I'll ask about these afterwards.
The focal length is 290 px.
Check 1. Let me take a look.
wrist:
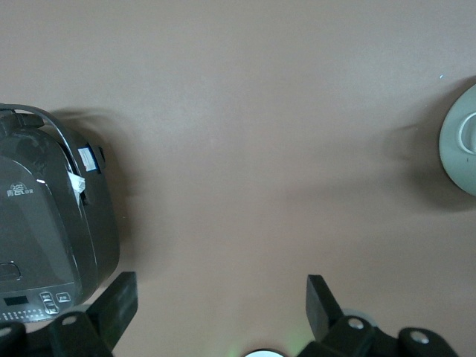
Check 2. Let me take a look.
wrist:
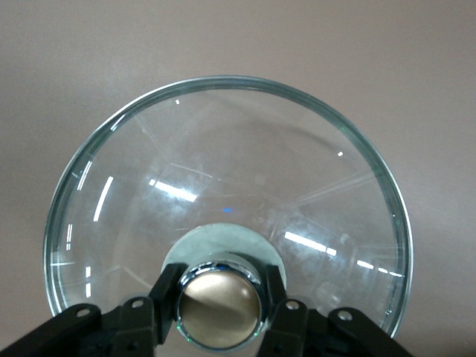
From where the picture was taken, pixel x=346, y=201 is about 27.3 centimeters away.
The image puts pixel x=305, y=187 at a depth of 27.4 centimeters.
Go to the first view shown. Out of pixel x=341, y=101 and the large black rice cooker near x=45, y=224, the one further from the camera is pixel x=341, y=101.
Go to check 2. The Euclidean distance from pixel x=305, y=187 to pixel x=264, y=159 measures 4.7 centimeters.
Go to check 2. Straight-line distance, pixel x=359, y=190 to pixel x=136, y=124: 21.8 centimeters.
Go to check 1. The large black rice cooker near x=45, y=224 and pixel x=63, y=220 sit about 2.8 centimeters from each other.
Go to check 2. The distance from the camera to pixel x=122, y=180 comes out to 27.0 centimeters.
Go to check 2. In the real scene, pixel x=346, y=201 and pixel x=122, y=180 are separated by 21.1 centimeters, point to point.
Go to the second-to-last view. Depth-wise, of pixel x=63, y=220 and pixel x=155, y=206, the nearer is pixel x=63, y=220.
